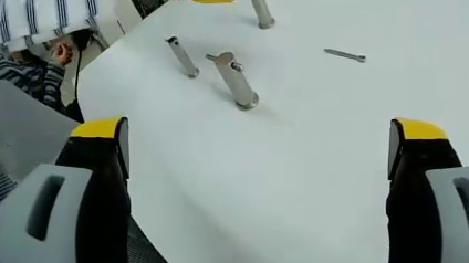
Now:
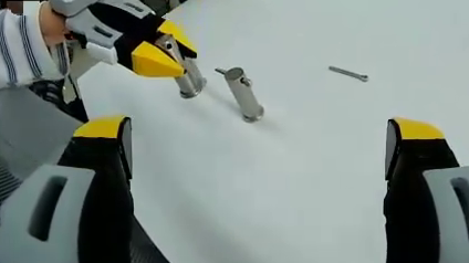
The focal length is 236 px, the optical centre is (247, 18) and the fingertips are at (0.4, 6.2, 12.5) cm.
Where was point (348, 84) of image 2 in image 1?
[345, 67]
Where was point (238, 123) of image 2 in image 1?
[232, 111]
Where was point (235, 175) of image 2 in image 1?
[230, 165]
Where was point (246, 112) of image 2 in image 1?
[239, 99]
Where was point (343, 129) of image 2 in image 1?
[342, 114]
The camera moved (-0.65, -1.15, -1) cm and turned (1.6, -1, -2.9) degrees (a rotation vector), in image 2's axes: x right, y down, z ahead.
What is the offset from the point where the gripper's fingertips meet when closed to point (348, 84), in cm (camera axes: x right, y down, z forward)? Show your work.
Match in image 1: (345, 67)
Lens distortion: too large to triangulate
Depth by eye ~ 24.0 cm
Right of the camera ~ 11.3 cm
Down from the camera ~ 7.5 cm
From the fingertips = (right, down, depth) - fingertips = (11.3, 7.5, 24.0) - (0.4, 6.2, 12.5) = (10.9, 1.3, 11.5) cm
Is that point where the fingertips would close? no
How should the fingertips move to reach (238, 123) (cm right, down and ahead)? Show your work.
Match in image 1: (232, 111)
Lens distortion: small
Corrected for the turn = (232, 111) rotated by (-1.6, 1, 2.9) degrees = (231, 118)
Shift in x = 231 - 238 = -7 px, too small to triangulate
Depth by eye ~ 24.2 cm
Right of the camera ~ -1.0 cm
Down from the camera ~ 11.6 cm
From the fingertips = (right, down, depth) - fingertips = (-1.0, 11.6, 24.2) - (0.4, 6.2, 12.5) = (-1.4, 5.4, 11.7) cm
Is that point where the fingertips would close? no
